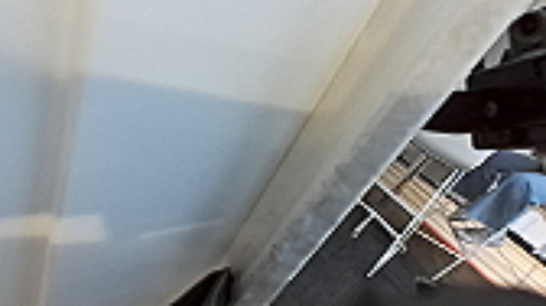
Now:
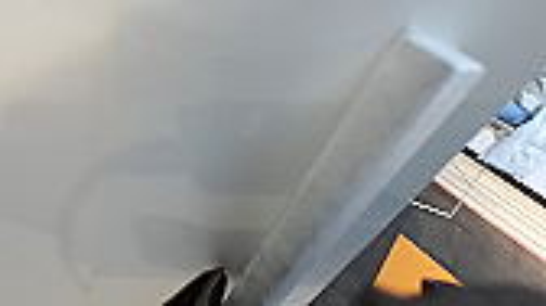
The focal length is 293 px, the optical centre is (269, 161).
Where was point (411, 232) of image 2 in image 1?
out of view
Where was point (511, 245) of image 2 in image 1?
out of view
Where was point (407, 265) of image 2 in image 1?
out of view
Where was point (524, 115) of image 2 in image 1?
out of view
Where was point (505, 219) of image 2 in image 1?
out of view
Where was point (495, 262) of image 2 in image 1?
out of view
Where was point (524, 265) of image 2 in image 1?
out of view
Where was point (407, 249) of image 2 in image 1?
out of view
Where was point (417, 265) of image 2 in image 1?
out of view
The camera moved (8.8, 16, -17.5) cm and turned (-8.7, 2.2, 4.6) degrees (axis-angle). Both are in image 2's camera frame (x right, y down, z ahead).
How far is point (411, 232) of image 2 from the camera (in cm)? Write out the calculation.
In image 1: out of view, so can't triangulate
Estimated depth ≈ 197.2 cm
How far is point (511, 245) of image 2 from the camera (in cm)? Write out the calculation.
In image 1: out of view, so can't triangulate
Estimated depth ≈ 239.3 cm
